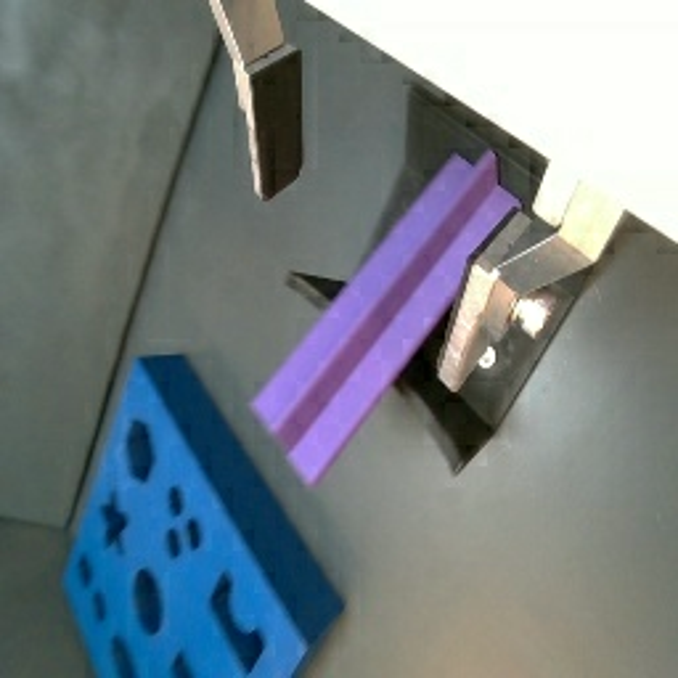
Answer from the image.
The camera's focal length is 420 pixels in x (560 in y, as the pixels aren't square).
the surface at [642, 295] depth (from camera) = 209 millimeters
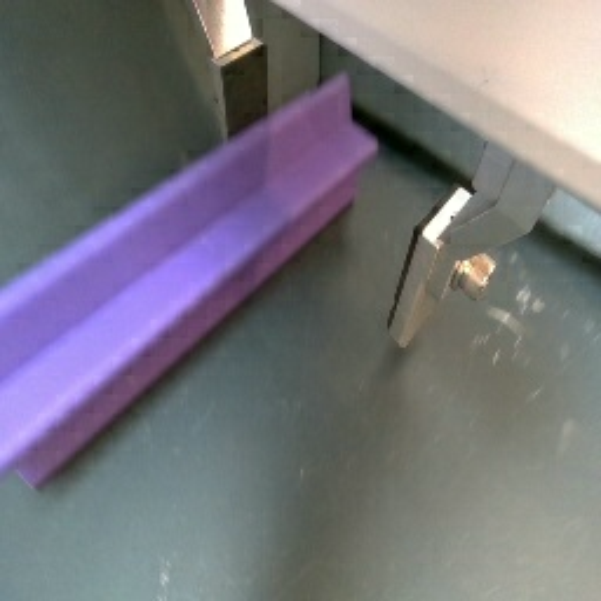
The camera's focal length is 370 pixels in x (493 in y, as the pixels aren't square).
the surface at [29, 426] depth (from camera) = 93 millimeters
